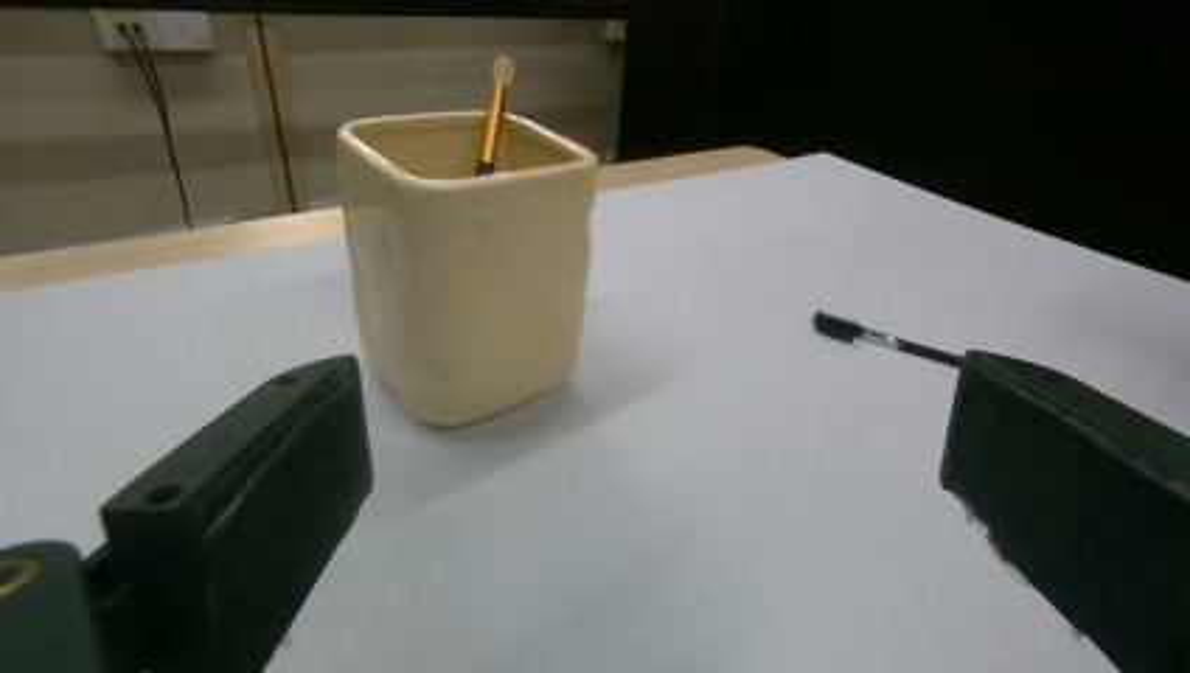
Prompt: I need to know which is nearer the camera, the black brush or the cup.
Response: Going with the cup.

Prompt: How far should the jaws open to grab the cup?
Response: About 10 cm across.

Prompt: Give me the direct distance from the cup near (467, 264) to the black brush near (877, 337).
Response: Roughly 26 cm in a straight line.

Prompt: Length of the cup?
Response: I'd put the cup at 14 cm.

